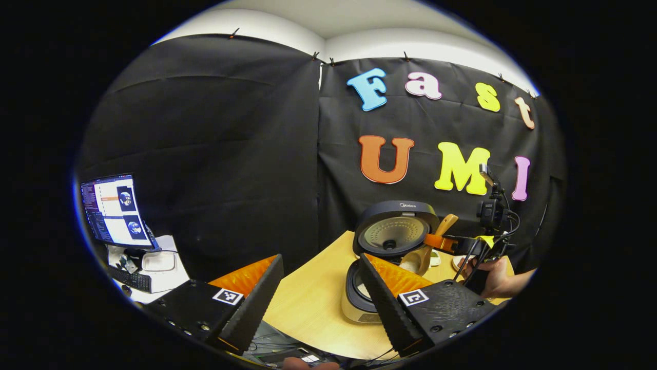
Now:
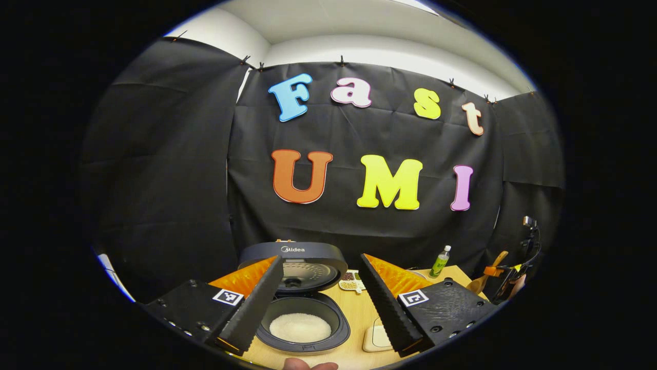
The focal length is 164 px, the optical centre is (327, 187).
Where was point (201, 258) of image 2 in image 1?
[284, 231]
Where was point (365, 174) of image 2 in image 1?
[442, 159]
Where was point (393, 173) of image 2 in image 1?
[465, 160]
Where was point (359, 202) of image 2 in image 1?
[436, 185]
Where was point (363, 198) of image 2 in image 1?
[439, 181]
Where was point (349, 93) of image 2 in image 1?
[421, 86]
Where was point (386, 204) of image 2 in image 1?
[459, 188]
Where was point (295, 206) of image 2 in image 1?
[379, 186]
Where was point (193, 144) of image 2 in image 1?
[285, 130]
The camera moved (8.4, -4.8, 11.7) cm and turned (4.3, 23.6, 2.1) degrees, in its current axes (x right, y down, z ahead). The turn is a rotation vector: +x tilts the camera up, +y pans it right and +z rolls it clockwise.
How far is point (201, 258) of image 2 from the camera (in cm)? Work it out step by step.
In image 1: (284, 231)
Lens distortion: too large to triangulate
Depth ≈ 58.6 cm
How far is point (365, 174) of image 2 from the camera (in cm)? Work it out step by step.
In image 1: (442, 159)
Lens distortion: too large to triangulate
Depth ≈ 77.2 cm
